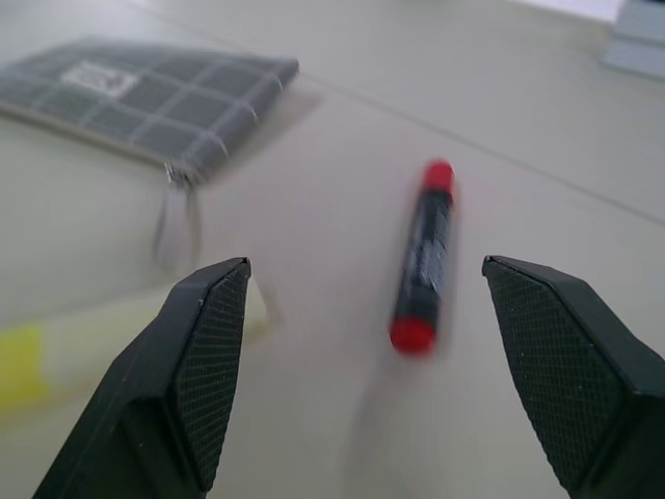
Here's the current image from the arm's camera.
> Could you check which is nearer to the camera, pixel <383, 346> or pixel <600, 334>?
Pixel <600, 334>
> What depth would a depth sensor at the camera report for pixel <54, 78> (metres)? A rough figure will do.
0.28 metres
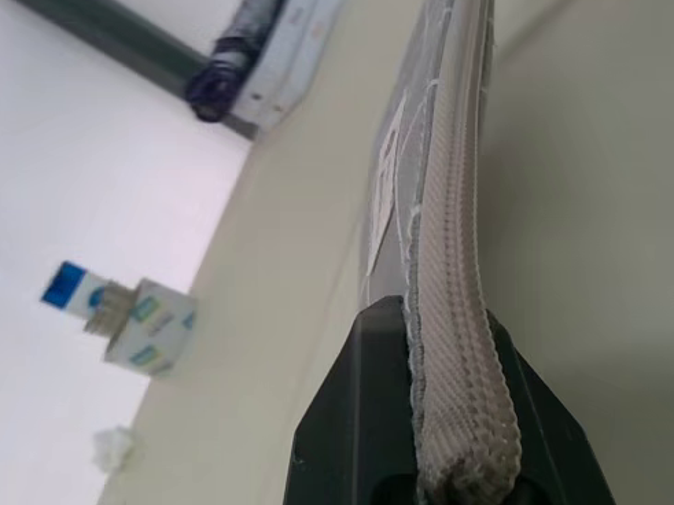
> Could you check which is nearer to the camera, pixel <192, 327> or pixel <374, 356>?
Pixel <374, 356>
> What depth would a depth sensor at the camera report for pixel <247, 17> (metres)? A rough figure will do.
0.61 metres
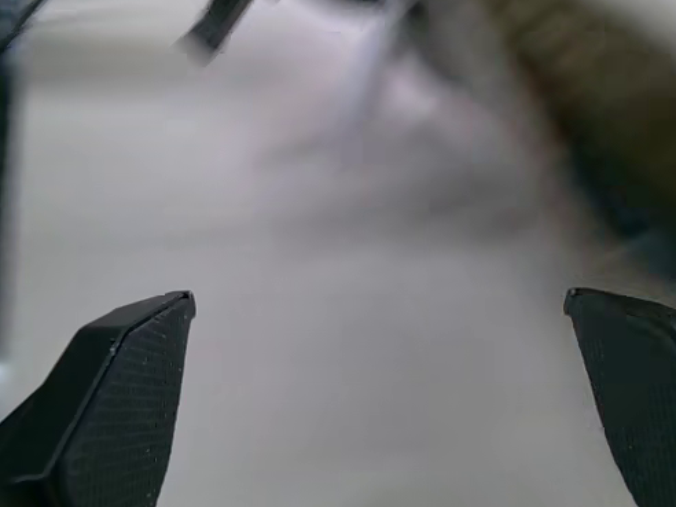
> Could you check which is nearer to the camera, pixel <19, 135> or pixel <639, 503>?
Pixel <639, 503>
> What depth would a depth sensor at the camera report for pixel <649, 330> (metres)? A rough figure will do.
0.08 metres
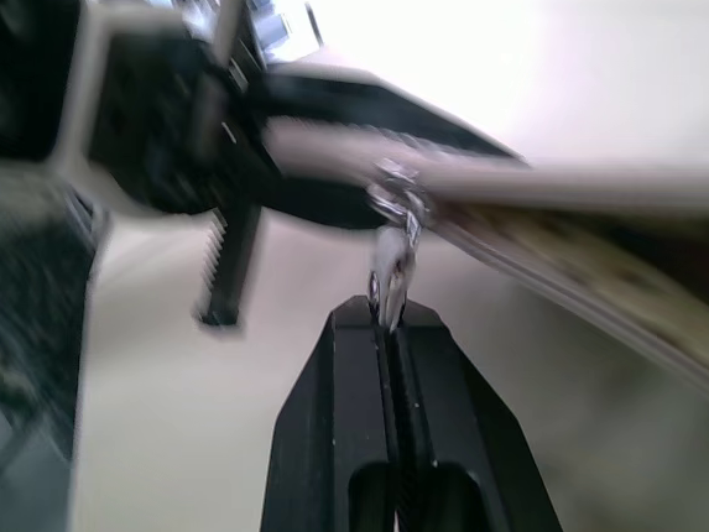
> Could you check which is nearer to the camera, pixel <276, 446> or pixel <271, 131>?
Pixel <276, 446>
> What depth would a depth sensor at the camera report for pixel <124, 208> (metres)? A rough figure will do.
0.13 metres
